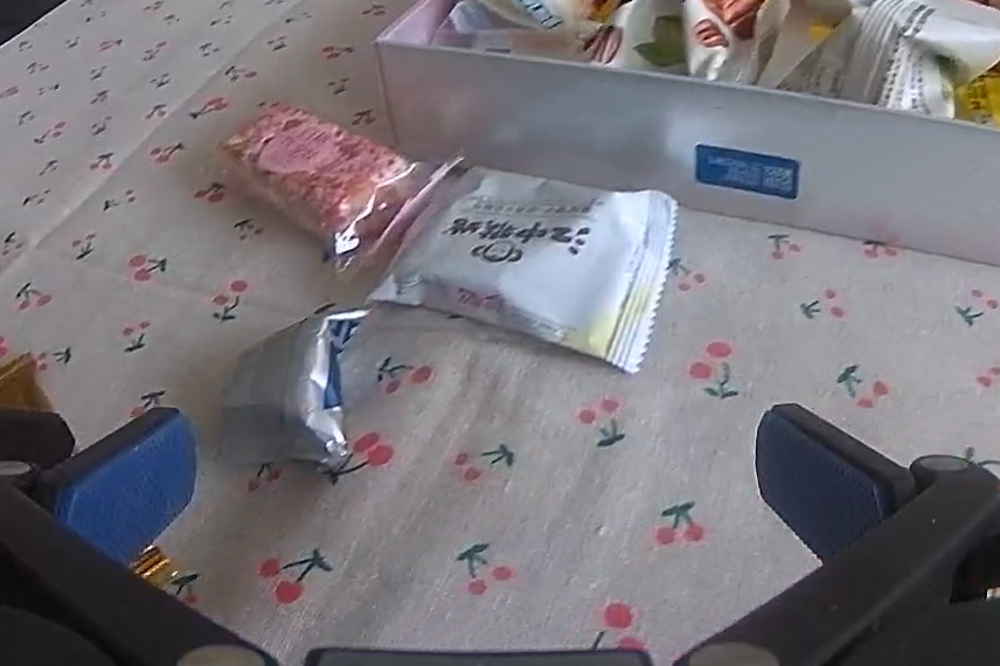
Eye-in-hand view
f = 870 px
- In standard pixel coordinates, does the silver packet at pixel (x=284, y=410) have a larger x-coordinate than the white packet at pixel (x=563, y=263)?
= no
- If this photo were rotated 90 degrees clockwise, would the white packet at pixel (x=563, y=263) end up below or above the silver packet at pixel (x=284, y=410)?
= below
- Relative to the box at pixel (x=745, y=152), is the camera's pointing error a rightward one?
= no
